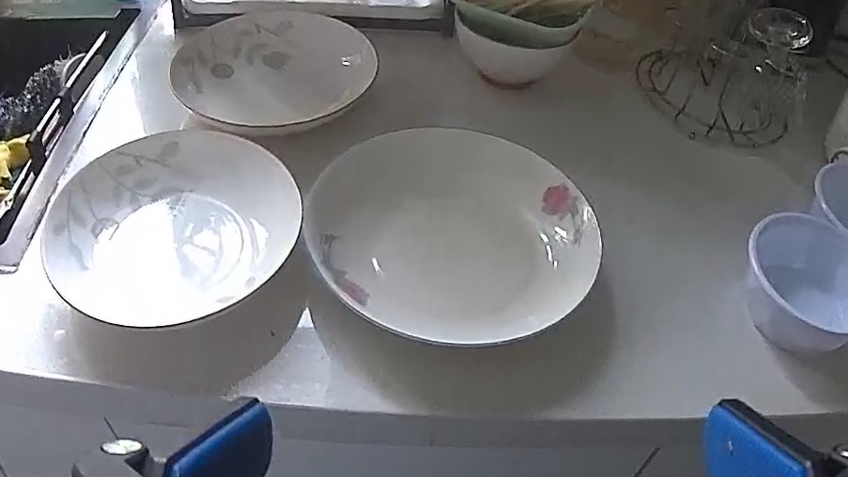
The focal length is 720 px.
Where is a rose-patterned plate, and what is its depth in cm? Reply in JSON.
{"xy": [452, 236], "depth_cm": 51.2}
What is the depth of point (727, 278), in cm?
53.5
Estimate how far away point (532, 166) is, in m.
0.54
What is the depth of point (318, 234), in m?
0.46
